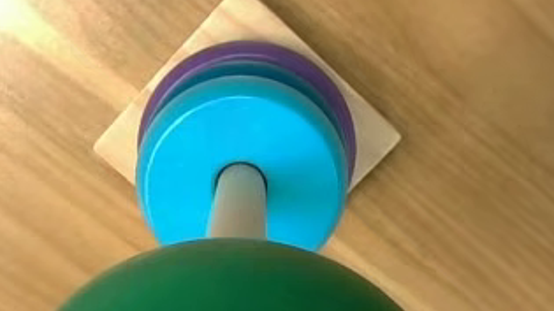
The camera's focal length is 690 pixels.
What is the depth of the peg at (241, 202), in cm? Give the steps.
True size ≈ 1.4 cm
Edge pixels: (213, 202), (266, 202)
Apparent size = 266 - 213 = 53 px
Distance = focal length · true size / apparent size = 690 · 1.4 / 53 = 18.2 cm
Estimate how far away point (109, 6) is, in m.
0.265
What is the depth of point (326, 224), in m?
0.206
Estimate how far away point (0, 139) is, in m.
0.281
